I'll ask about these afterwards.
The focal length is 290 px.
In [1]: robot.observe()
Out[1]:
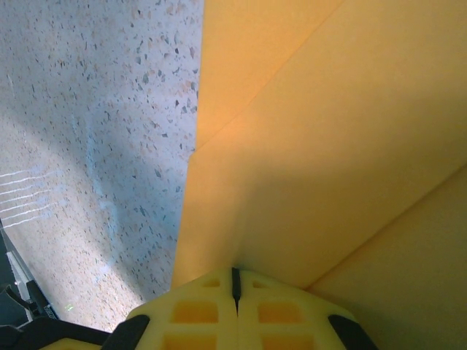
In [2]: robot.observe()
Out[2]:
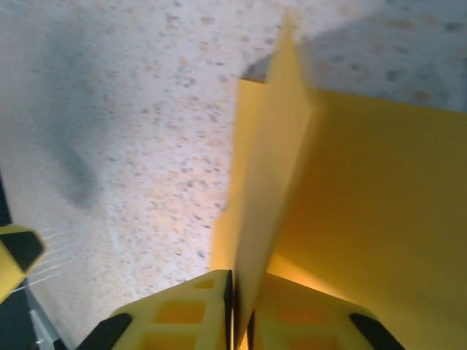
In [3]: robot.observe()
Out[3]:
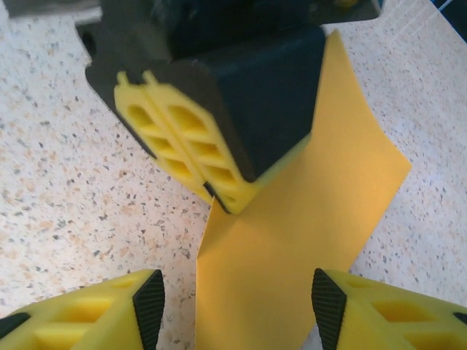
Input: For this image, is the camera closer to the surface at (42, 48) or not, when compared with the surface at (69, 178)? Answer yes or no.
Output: no
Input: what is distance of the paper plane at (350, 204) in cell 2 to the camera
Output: It's roughly 8.0 centimeters from the lens.
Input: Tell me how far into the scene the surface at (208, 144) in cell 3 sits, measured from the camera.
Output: The depth is 8.2 centimeters.
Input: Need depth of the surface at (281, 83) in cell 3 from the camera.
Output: The depth is 7.4 centimeters.
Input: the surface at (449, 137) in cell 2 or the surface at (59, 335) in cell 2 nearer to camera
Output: The surface at (449, 137) in cell 2 is the nearer one.
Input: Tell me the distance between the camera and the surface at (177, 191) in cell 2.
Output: 14.1 centimeters from the camera.
